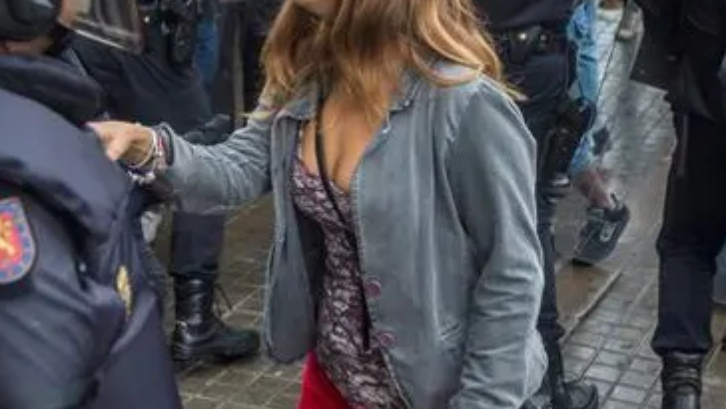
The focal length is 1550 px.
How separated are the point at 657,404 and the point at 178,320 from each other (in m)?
1.75

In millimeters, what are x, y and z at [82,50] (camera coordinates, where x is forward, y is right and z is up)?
(5577, -1023, 561)

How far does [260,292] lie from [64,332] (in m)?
4.54

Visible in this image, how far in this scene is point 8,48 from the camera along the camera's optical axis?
2.20 metres

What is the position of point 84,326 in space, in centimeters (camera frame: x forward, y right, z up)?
(196, -36, -16)

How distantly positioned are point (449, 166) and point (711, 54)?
2.38 metres

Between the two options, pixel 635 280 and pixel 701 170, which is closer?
pixel 701 170

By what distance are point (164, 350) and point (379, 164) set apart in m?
0.84

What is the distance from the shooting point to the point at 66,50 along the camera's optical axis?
2.53 m

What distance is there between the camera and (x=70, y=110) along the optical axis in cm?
211

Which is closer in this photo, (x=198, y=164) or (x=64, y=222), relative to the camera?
(x=64, y=222)

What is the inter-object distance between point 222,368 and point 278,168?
267cm

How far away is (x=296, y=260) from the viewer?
3.20m

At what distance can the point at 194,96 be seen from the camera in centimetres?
589

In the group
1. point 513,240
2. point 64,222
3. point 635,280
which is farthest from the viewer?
point 635,280

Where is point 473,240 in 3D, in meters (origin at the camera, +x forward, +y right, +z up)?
(3.03, 0.21, -0.07)

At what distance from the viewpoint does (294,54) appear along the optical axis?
325cm

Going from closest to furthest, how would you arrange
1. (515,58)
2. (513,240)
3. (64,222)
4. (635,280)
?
(64,222) < (513,240) < (515,58) < (635,280)

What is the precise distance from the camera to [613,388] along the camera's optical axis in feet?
18.5

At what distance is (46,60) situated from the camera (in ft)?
6.95

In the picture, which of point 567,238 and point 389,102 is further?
point 567,238

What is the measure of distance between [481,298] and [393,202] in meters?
0.25

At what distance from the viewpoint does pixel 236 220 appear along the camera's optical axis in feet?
24.1
